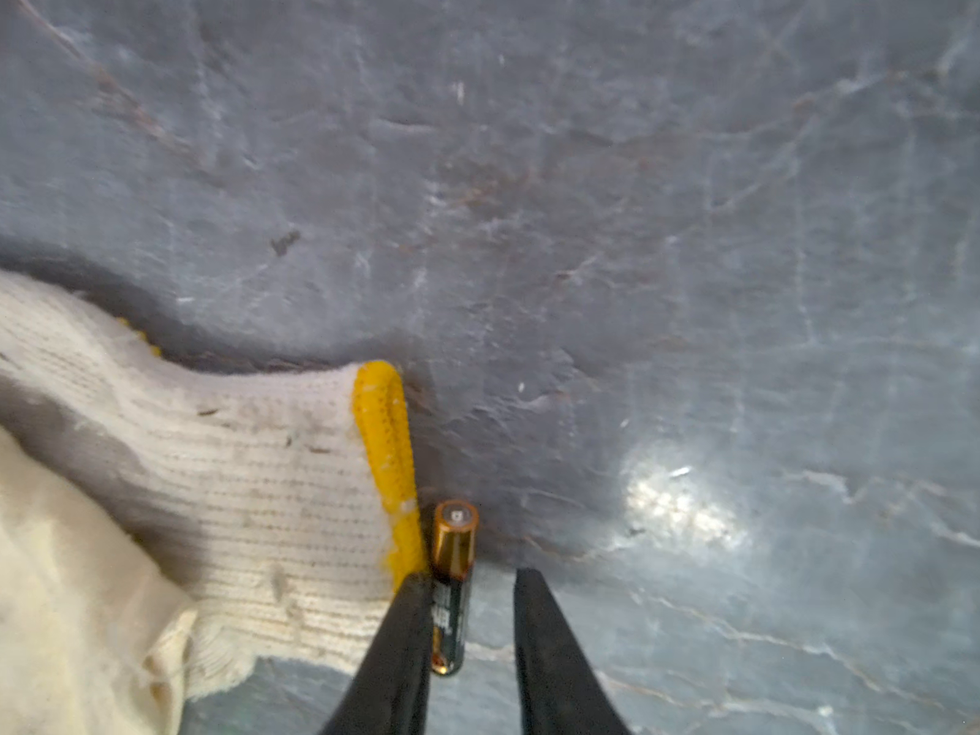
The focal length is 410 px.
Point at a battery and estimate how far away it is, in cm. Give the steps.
Location: (455, 516)
Endpoints: (443, 675), (457, 500)
Size in the image = sqrt((457 - 443)**2 + (675 - 500)**2) = 176 px
True size ~ 4.1 cm
Distance from the camera = focal length * true size / size in the image = 410 * 4.1 / 176 = 9.6 cm
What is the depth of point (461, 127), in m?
0.076
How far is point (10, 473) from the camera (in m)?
0.087
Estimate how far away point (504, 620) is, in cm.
10.8
